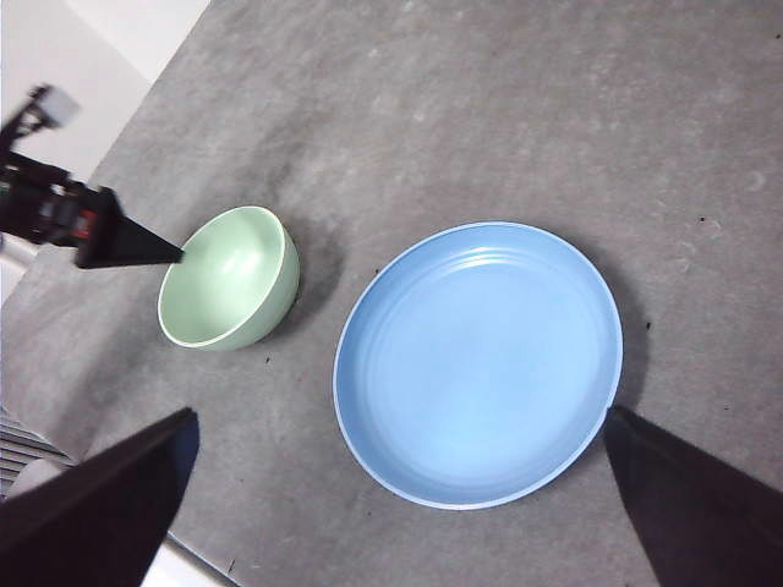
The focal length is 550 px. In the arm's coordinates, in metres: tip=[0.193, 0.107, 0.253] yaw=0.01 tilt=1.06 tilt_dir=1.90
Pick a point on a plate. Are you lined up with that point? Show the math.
Plate: at (480, 362)
Spot straight below the gripper: (614, 570)
Offset right in the picture ≈ -0.059 m
Offset up in the picture ≈ 0.129 m
Picture right, in the arm's axes = (cos(yaw), sin(yaw)) = (cos(0.01), sin(0.01)) = (1.000, 0.010)
Picture up, in the arm's axes = (-sin(yaw), cos(yaw)) = (-0.010, 1.000)
Move = offset right × picture right + offset up × picture up = -0.059 × (1.000, 0.010) + 0.129 × (-0.010, 1.000) = (-0.060, 0.128) m
Goal = tip + move = (0.193, 0.107) + (-0.060, 0.128) = (0.133, 0.235) m
Distance to move = √((-0.060)² + 0.128²) = 0.141 m
Lined up (within 0.02 m)? 0.141 ≥ 0.02, so no
